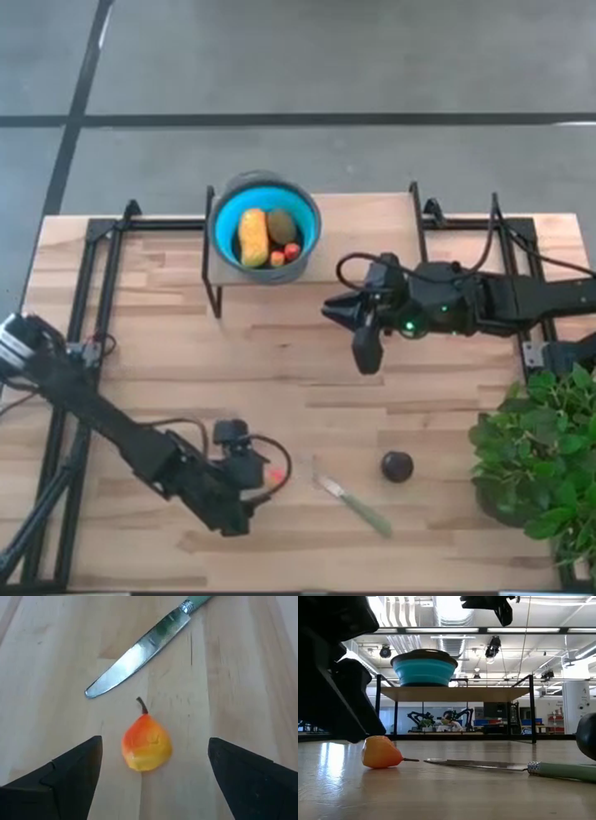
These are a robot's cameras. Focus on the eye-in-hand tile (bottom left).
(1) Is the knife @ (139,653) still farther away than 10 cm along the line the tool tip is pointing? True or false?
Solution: false
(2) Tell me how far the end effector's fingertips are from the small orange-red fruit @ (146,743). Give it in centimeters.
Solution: Looks like 0.6 cm.
